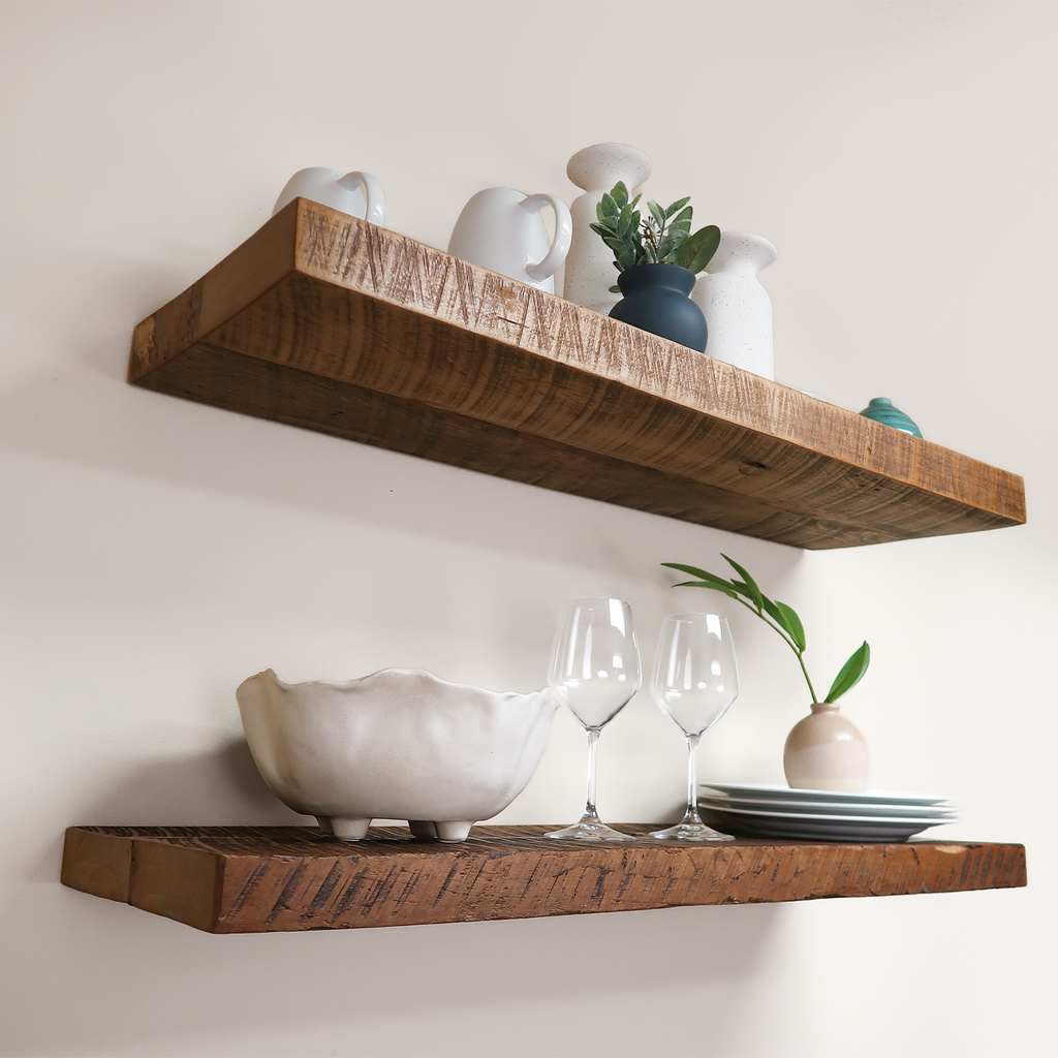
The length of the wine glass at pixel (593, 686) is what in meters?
0.22
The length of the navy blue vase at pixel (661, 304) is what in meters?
0.10
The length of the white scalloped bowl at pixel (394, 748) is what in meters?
0.23
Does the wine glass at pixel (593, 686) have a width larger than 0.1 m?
No.
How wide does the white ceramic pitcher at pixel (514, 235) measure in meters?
0.10
